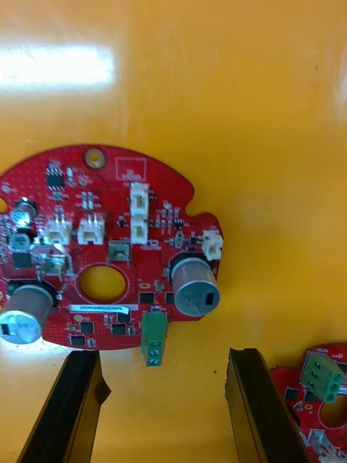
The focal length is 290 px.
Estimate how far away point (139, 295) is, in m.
0.115
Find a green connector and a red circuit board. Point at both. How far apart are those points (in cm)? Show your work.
Green connector: pixel (321, 375), depth ≈ 13.0 cm
Red circuit board: pixel (110, 190), depth ≈ 9.5 cm
Gap across the image ≈ 12.1 cm
Depth gap = 13.0 - 9.5 = 3.5 cm
Distance = sqrt(gap across the image^2 + depth gap^2) = sqrt(12.1^2 + 3.5^2) = 12.6 cm
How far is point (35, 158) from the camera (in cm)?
8.8
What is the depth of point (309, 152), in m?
0.110
